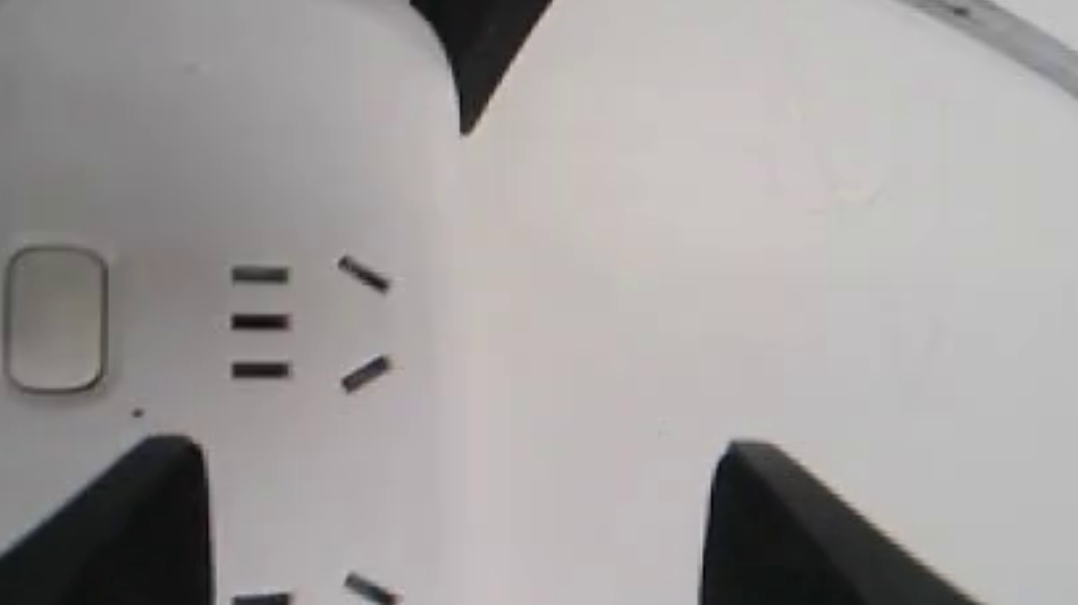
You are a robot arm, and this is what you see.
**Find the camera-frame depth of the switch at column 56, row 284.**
16 cm

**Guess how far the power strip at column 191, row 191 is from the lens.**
17 cm

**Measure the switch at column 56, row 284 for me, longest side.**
2 cm

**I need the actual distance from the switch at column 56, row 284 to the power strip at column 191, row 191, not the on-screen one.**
2 cm

